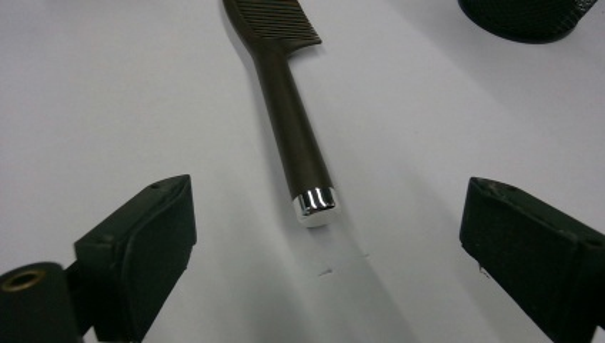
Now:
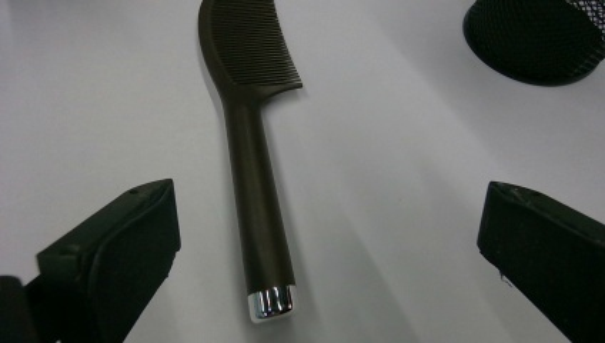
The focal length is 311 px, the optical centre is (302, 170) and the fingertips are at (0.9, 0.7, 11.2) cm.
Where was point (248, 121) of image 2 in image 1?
[278, 66]
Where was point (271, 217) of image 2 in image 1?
[307, 137]
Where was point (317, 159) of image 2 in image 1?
[339, 102]
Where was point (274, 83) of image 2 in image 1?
[296, 38]
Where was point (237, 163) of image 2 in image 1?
[272, 98]
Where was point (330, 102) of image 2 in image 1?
[346, 57]
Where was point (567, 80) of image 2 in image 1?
[552, 37]
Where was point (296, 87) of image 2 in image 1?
[315, 43]
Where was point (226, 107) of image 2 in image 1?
[255, 57]
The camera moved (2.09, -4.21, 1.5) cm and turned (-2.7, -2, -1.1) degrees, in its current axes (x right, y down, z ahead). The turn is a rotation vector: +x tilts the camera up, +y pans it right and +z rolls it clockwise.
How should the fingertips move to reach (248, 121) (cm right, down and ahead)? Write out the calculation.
Match in image 1: (278, 66)
Lens distortion: small
With the camera's turn undone = (278, 66) rotated by (2.7, 2, 1.1) degrees = (291, 49)
Parallax in y = 49 - 121 = -72 px
Pixels from centre = 49 - 170 = -121 px
Depth = (focal length * move down - pixels from centre * move ahead) / parallax = (311 * (-4.21) - (-121) * 1.5) / (-72) = (-1309.31 - (-181.5)) / (-72) = -1127.81 / (-72) = 15.7 cm
Right of the camera = (x - centre x) * depth / focal length = (248 - 302) * 15.7 / 311 = -2.7 cm
Down from the camera = (y - centre y) * depth / focal length = (121 - 170) * 15.7 / 311 = -2.5 cm
From the fingertips = (right, down, depth) - fingertips = (-2.7, -2.5, 15.7) - (0.9, 0.7, 11.2) = (-3.6, -3.2, 4.5) cm
Between the fingers? no
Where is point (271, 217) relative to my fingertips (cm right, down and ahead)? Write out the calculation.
Match in image 1: (307, 137)
Lens distortion: small
With the camera's turn undone = (307, 137) rotated by (2.7, 2, 1.1) degrees = (319, 122)
Parallax in y = 122 - 217 = -95 px
Pixels from centre = 122 - 170 = -48 px
Depth = (focal length * move down - pixels from centre * move ahead) / parallax = (311 * (-4.21) - (-48) * 1.5) / (-95) = (-1309.31 - (-72)) / (-95) = -1237.31 / (-95) = 13.0 cm
Right of the camera = (x - centre x) * depth / focal length = (271 - 302) * 13.0 / 311 = -1.3 cm
Down from the camera = (y - centre y) * depth / focal length = (217 - 170) * 13.0 / 311 = 2.0 cm
From the fingertips = (right, down, depth) - fingertips = (-1.3, 2.0, 13.0) - (0.9, 0.7, 11.2) = (-2.2, 1.3, 1.8) cm
Between the fingers? no
